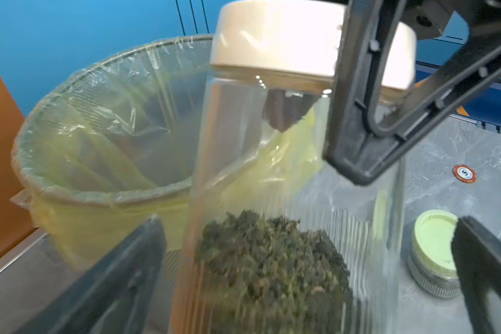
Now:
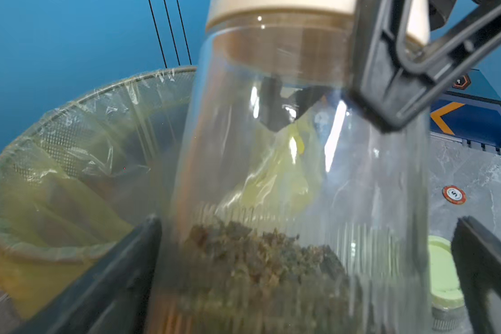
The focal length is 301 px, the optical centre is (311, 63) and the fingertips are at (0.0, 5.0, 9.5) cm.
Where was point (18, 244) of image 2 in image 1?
[52, 186]
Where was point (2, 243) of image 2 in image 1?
[38, 184]
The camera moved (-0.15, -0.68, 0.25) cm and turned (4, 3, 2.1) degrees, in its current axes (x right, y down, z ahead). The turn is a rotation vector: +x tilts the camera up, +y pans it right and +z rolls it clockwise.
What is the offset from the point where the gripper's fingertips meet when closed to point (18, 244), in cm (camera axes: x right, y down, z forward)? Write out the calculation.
Match in image 1: (52, 186)
Lens distortion: small, but non-square pixels can throw off triangulation
Estimated depth ≈ 20.3 cm
Right of the camera ≈ -19.8 cm
Down from the camera ≈ 11.5 cm
From the fingertips = (right, down, depth) - fingertips = (-19.8, 11.5, 20.3) - (0.0, 5.0, 9.5) = (-19.8, 6.5, 10.8) cm
If I closed now, would that point be between the fingertips? no
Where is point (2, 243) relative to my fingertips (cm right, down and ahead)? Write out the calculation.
Match in image 1: (38, 184)
Lens distortion: small, but non-square pixels can throw off triangulation
Estimated depth ≈ 20.5 cm
Right of the camera ≈ -21.0 cm
Down from the camera ≈ 11.5 cm
From the fingertips = (right, down, depth) - fingertips = (-21.0, 11.5, 20.5) - (0.0, 5.0, 9.5) = (-21.0, 6.5, 11.0) cm
If I closed now, would that point be between the fingertips? no
